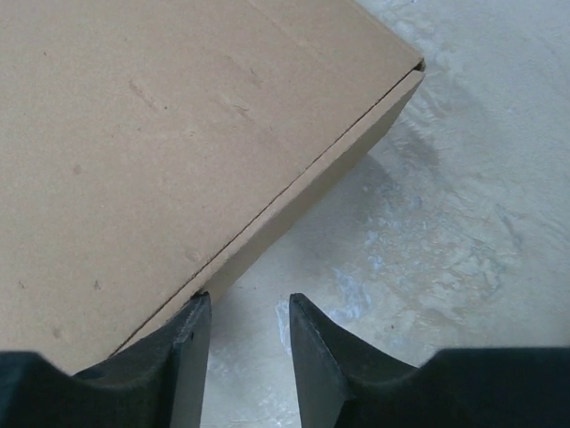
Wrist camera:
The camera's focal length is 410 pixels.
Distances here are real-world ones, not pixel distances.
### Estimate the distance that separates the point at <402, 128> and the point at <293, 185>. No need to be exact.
11cm

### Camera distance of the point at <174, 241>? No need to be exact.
14cm

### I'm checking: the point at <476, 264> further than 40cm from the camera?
No

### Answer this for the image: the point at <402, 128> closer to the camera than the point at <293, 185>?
No

